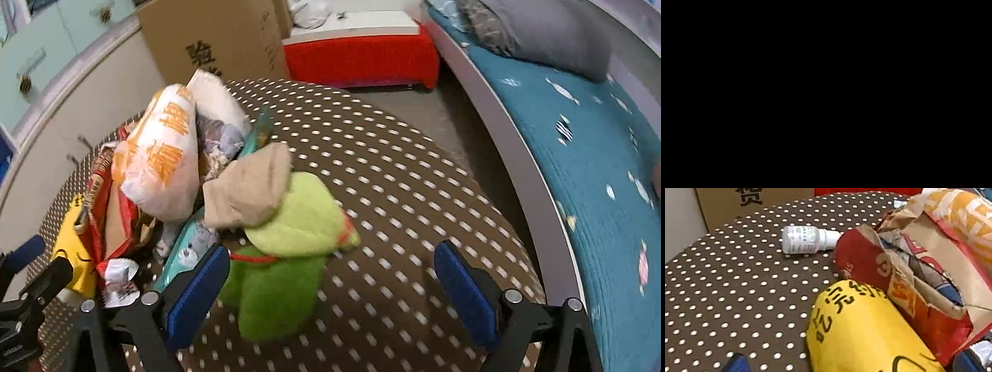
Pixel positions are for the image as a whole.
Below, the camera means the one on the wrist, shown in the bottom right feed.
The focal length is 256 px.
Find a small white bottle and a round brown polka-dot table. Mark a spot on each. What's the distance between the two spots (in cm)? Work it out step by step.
Small white bottle: at (806, 239), depth ≈ 21.0 cm
Round brown polka-dot table: at (733, 304), depth ≈ 18.4 cm
Gap across the image ≈ 7.6 cm
Depth gap = 21.0 − 18.4 = 2.6 cm
Total distance = √(gap across the image² + depth gap²) = √(7.6² + 2.6²) = 8.0 cm
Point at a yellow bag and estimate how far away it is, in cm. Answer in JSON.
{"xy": [873, 371], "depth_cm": 10.6}
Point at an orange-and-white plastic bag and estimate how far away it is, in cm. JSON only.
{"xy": [985, 237], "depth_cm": 15.4}
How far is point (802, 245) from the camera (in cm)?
21.1
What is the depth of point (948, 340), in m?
0.13
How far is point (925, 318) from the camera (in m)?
0.13
